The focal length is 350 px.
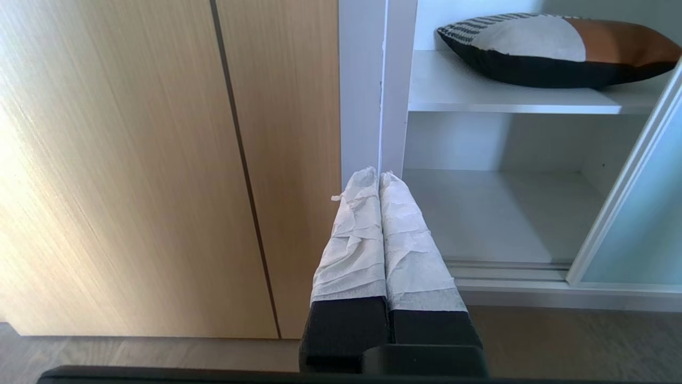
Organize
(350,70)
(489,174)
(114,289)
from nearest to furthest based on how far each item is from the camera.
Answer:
(350,70)
(114,289)
(489,174)

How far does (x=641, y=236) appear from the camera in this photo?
826 mm

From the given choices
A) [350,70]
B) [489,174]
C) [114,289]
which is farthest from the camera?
[489,174]

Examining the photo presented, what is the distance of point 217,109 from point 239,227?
26.1cm

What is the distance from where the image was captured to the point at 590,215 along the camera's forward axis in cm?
110.1

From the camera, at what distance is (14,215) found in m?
0.75

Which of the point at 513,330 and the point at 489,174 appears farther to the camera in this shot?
the point at 489,174

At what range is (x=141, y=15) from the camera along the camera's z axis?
1.778 feet

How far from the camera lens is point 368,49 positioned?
642 mm

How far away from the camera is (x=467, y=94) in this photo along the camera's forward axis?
0.78 m

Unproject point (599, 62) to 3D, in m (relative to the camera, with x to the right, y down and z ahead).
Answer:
(0.535, -0.281, 0.714)

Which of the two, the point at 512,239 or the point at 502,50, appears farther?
the point at 512,239

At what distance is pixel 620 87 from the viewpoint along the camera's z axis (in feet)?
2.61

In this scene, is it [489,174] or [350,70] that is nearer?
[350,70]

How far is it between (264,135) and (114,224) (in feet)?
1.41

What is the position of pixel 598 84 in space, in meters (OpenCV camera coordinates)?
(0.564, -0.249, 0.755)

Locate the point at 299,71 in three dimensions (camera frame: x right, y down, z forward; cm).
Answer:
(-7.1, -20.9, 57.1)

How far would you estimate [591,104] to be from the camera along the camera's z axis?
28.86 inches

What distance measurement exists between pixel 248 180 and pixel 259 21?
29.1cm

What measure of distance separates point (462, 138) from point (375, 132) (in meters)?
0.63

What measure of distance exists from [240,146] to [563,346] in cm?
93.3

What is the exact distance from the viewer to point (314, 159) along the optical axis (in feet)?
2.14

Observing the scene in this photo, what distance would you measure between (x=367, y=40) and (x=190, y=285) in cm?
69.8
